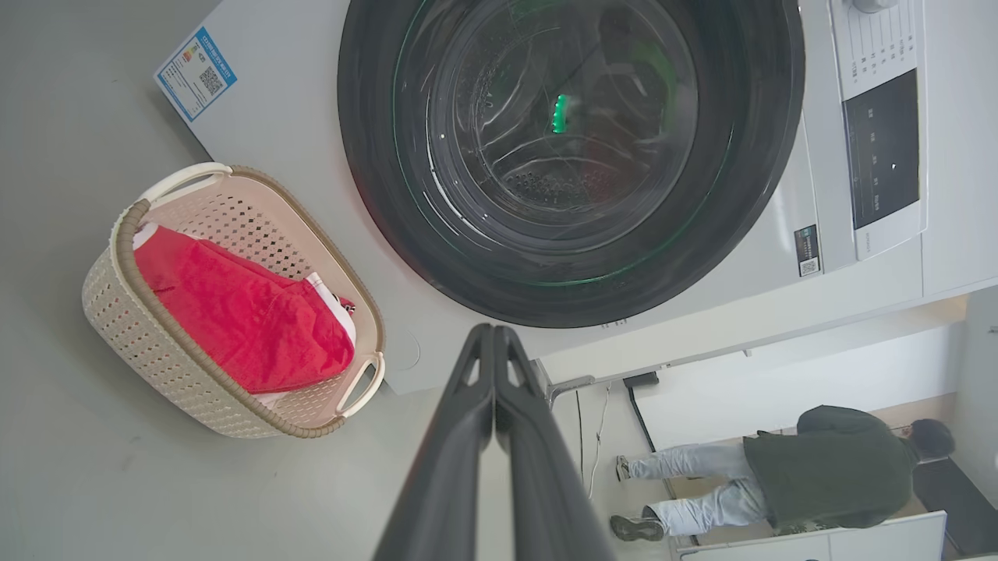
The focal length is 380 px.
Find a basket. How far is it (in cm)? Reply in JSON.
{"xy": [230, 207], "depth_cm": 41.1}
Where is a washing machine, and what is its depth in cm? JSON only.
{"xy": [577, 168], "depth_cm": 46.5}
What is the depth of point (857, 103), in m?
0.348
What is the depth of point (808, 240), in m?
0.426
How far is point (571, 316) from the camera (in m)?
0.485
